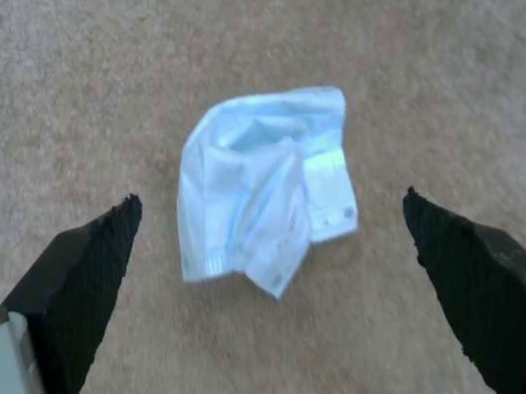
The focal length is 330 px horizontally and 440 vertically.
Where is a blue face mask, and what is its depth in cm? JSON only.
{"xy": [265, 192], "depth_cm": 18.3}
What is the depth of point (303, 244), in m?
0.205
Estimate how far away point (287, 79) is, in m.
0.229
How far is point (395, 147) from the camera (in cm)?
23.1
